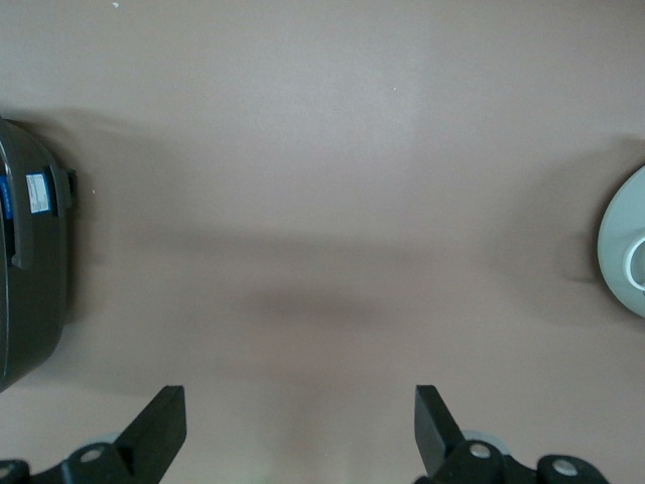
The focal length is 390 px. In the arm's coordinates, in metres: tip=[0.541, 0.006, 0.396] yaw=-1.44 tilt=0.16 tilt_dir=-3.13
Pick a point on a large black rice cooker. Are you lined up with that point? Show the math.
Large black rice cooker: at (30, 252)
Going straight down, the gripper lands at: (322, 222)
Error right in the image: about -0.323 m
Error up in the image: about -0.003 m
Image right, in the arm's axes = (cos(yaw), sin(yaw)) = (cos(-1.44), sin(-1.44)) = (0.130, -0.991)
Image up, in the arm's axes = (-sin(yaw), cos(yaw)) = (0.991, 0.130)
Move = error right * image right + error up * image up = -0.323 * (0.130, -0.991) + (-0.003) * (0.991, 0.130) = (-0.045, 0.320) m
Target = tip + move = (0.541, 0.006) + (-0.045, 0.320) = (0.496, 0.326) m
Distance to move = sqrt((-0.045)^2 + 0.320^2) = 0.323 m
Lined up (within 0.02 m)? 0.323 >= 0.02, so no
